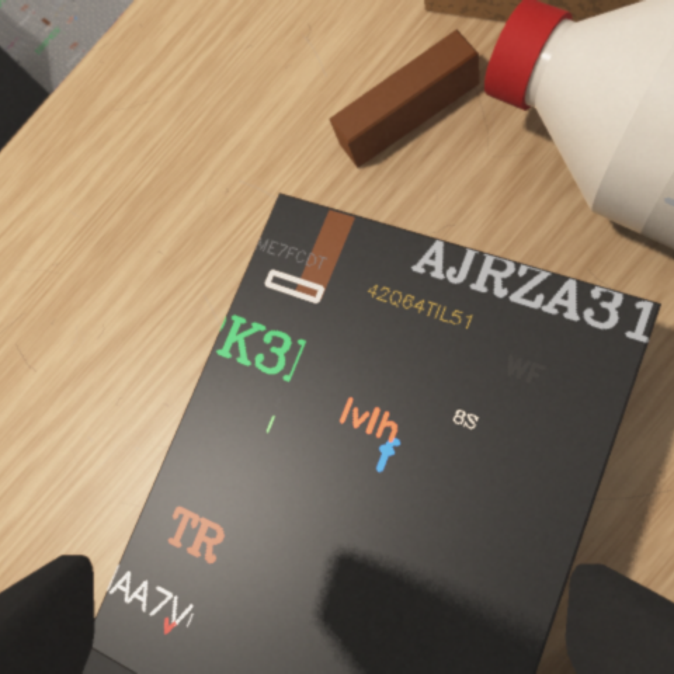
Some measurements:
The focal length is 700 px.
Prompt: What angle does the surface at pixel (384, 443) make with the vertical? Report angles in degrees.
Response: About 90 deg.

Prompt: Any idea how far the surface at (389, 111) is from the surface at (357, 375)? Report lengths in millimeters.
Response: About 101 millimeters.

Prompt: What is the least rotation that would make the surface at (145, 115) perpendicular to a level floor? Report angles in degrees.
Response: About 90 deg.

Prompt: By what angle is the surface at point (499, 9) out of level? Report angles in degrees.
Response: About 90 deg.

